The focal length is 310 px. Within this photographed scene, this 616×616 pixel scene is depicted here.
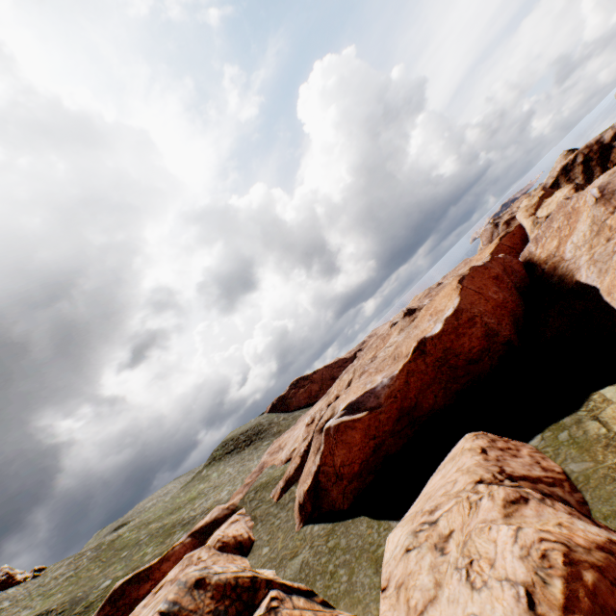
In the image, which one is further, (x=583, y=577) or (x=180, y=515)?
(x=180, y=515)

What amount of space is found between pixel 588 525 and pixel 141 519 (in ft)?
207

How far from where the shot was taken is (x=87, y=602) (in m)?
31.2

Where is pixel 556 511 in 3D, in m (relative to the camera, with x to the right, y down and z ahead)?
(8.34, 6.82, 10.32)

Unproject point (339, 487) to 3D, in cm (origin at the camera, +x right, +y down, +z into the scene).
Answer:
(242, 1390, 2384)

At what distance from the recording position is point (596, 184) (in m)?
34.0

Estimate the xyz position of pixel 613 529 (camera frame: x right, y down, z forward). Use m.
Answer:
(10.33, 7.50, 10.41)

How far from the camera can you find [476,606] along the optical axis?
863cm

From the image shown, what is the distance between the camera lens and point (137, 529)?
46188mm

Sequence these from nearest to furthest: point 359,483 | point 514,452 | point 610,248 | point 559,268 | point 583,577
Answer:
1. point 583,577
2. point 514,452
3. point 359,483
4. point 610,248
5. point 559,268

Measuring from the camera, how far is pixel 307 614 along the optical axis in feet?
44.9

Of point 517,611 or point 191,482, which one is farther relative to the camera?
point 191,482

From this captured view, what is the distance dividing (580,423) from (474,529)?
11.7m

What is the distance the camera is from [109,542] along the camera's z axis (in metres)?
46.5

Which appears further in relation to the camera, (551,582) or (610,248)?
(610,248)

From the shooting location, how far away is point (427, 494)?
16547 mm

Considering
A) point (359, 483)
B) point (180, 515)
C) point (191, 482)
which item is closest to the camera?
point (359, 483)

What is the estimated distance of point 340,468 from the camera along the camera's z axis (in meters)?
23.7

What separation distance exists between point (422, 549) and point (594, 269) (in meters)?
29.2

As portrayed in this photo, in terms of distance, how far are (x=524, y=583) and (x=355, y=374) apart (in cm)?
2845

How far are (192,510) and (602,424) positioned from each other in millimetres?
44450

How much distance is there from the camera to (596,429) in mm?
16344

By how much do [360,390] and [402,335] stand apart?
14.9 metres
